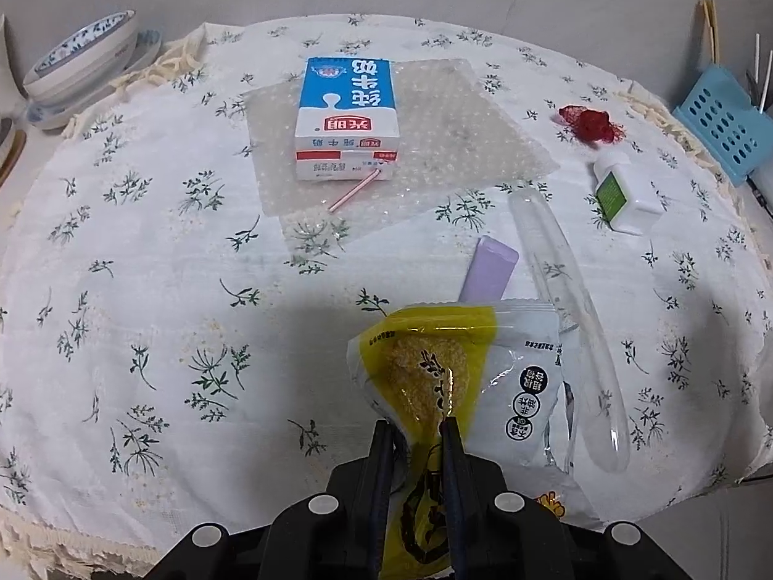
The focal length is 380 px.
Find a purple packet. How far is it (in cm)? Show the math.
Position in the image: (489, 268)
Endpoints: (468, 267), (508, 282)
Span in pixels = sqrt((508 - 468)^2 + (282 - 267)^2) = 43 px
True span ≈ 2.7 cm
Depth = focal length * true span / span in pixels = 380 * 2.7 / 43 = 23.9 cm
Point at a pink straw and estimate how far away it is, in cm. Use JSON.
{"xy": [354, 191], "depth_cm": 23.3}
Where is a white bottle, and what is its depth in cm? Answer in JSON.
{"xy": [624, 194], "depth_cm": 24.9}
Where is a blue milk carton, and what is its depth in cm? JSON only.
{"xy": [348, 117], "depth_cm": 20.5}
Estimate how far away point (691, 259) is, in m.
0.288
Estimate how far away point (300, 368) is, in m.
0.197
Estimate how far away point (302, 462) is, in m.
0.180
